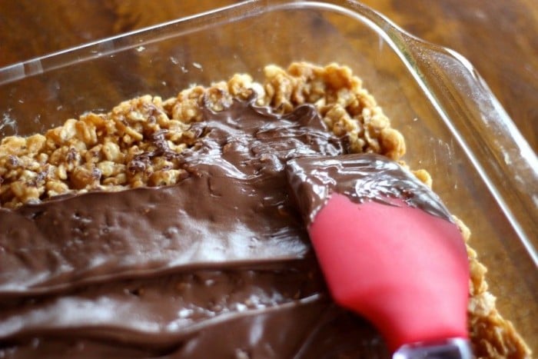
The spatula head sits 302 mm from the camera.
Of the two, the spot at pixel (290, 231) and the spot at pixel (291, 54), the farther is the spot at pixel (291, 54).
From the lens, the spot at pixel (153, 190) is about 316 mm away.
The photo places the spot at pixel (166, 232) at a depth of 306 mm.
